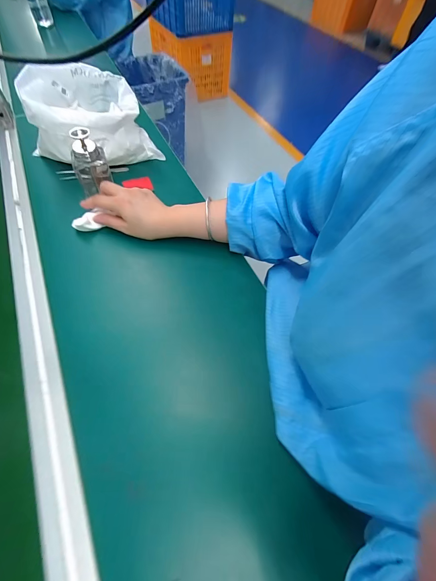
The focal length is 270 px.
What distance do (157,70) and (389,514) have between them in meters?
1.75

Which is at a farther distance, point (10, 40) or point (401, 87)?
point (10, 40)

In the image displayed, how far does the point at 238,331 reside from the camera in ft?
1.60

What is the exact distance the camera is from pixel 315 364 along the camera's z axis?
0.835 feet

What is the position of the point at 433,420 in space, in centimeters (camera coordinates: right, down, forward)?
(14.7, 9.0, 18.4)

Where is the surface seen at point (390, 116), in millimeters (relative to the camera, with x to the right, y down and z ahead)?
(118, -118, 197)

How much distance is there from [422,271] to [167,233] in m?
0.34

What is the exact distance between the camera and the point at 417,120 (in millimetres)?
186

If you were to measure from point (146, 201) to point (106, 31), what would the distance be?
1.31 metres

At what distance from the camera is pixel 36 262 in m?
0.41

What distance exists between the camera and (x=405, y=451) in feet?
0.63

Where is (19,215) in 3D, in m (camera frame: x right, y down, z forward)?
(-0.348, -0.129, 0.468)

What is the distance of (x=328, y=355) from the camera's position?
242mm

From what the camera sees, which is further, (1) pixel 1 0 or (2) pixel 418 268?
(1) pixel 1 0

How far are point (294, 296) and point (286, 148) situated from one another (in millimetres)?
2267

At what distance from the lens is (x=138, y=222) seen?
0.43 metres

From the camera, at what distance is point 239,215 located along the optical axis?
0.40 m

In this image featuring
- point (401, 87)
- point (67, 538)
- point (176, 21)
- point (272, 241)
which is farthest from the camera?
point (176, 21)

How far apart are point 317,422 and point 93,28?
5.253 ft

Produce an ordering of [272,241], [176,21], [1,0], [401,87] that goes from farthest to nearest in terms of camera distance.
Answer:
[176,21] → [1,0] → [272,241] → [401,87]

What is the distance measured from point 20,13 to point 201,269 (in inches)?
59.36

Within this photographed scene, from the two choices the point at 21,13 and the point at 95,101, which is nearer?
the point at 95,101

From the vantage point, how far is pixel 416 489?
0.18 metres
